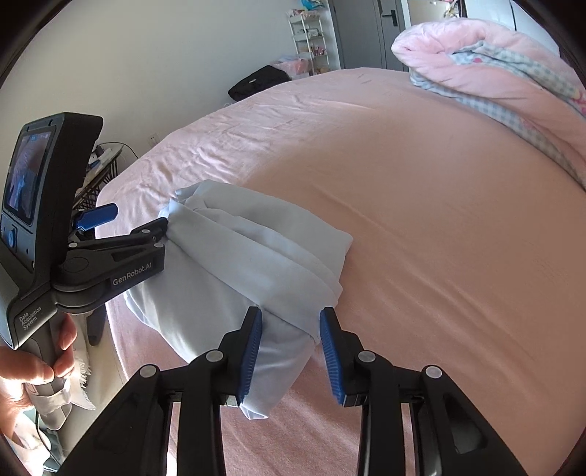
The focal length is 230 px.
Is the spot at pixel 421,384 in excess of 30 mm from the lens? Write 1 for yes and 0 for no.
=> 1
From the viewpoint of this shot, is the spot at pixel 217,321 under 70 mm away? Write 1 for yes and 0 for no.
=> 0
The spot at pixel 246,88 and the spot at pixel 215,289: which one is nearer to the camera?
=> the spot at pixel 215,289
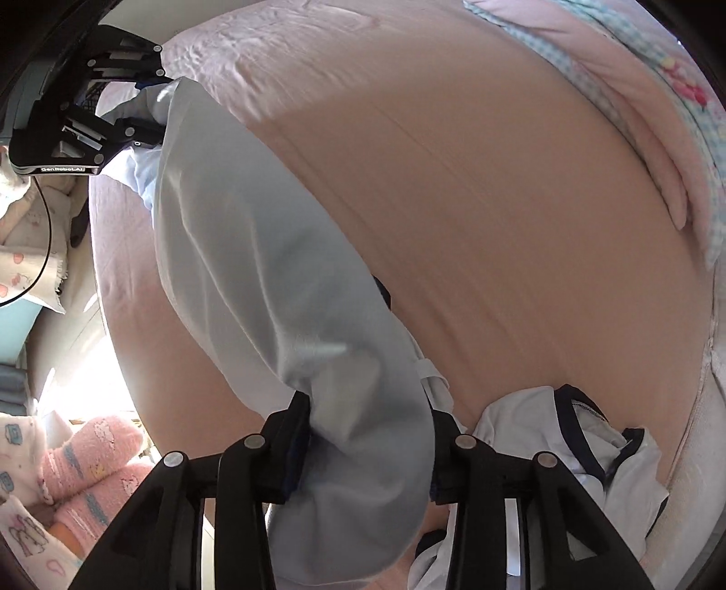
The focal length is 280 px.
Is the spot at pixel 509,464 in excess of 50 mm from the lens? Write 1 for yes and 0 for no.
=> 1
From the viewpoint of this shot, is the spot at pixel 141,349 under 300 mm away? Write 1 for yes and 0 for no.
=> 1
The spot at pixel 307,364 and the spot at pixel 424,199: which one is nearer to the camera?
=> the spot at pixel 307,364
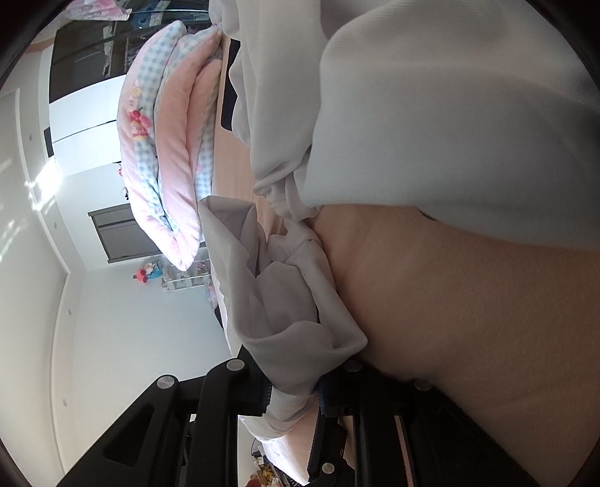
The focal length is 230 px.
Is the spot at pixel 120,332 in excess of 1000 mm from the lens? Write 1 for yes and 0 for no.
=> 1
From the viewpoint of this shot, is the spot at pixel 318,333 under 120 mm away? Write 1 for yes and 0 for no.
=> 1
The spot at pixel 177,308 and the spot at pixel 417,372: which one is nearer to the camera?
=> the spot at pixel 417,372
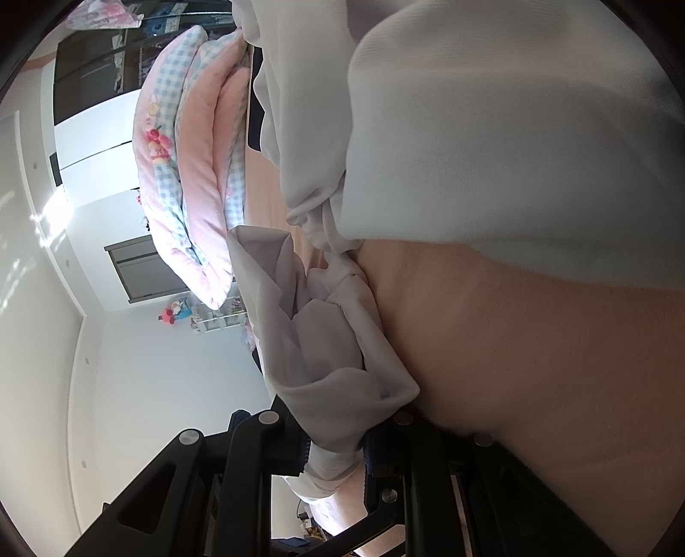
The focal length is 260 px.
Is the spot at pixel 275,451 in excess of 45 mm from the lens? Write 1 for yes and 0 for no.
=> 1
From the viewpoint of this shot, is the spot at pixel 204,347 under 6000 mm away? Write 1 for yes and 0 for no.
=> 1
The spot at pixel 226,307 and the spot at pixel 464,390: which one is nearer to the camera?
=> the spot at pixel 464,390
